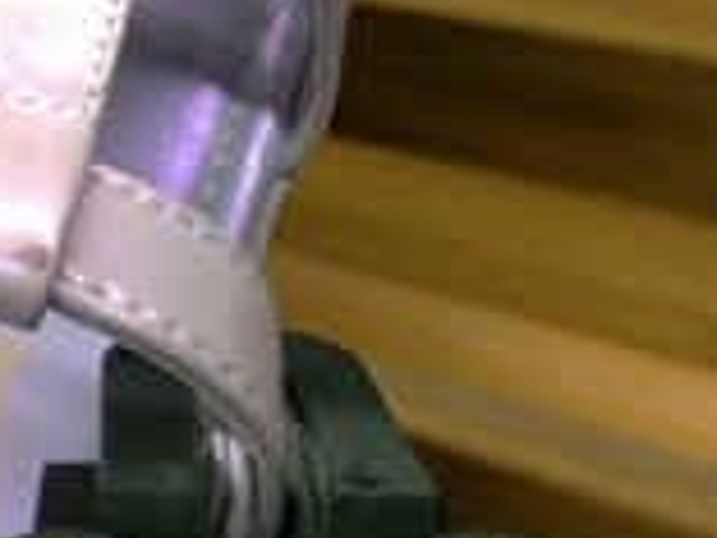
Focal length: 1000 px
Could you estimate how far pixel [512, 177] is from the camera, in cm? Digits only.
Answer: 23.7
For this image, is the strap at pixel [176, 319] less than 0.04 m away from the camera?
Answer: no
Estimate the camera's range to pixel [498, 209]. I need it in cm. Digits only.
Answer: 22.6
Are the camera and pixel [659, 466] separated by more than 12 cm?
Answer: yes
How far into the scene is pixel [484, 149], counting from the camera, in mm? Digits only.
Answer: 246
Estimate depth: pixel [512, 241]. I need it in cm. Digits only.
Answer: 21.7
